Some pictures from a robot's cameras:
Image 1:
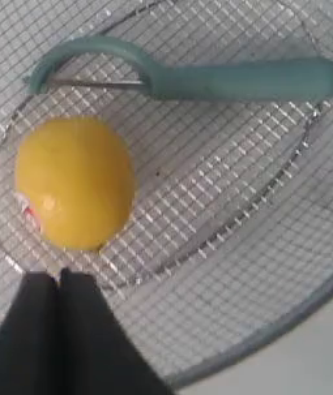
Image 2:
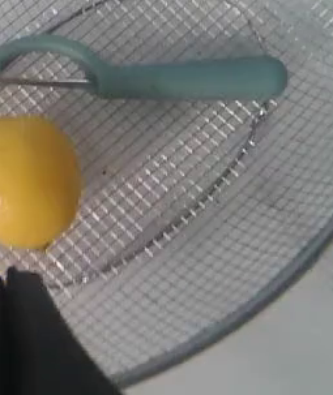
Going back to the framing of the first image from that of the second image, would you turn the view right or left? left
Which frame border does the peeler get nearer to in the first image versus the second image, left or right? right
